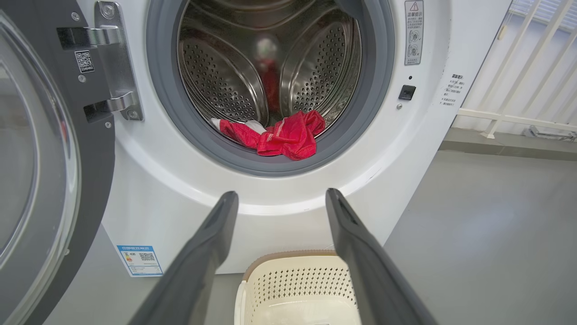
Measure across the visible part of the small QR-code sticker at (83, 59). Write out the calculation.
Real size ≈ 2.0 cm
Opposite edges: (81, 51), (87, 72)
Apparent size = sqrt((87 - 81)^2 + (72 - 51)^2) = 22 px
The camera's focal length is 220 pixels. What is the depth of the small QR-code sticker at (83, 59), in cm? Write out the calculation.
Depth = focal length * real size / apparent size = 220 * 2.0 / 22 = 20.0 cm
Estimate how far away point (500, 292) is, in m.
0.55
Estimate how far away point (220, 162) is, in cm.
34.8
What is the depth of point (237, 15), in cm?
50.6
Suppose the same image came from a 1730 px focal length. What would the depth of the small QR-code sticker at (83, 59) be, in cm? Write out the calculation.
Depth = focal length * real size / apparent size = 1730 * 2.0 / 22 = 157.3 cm
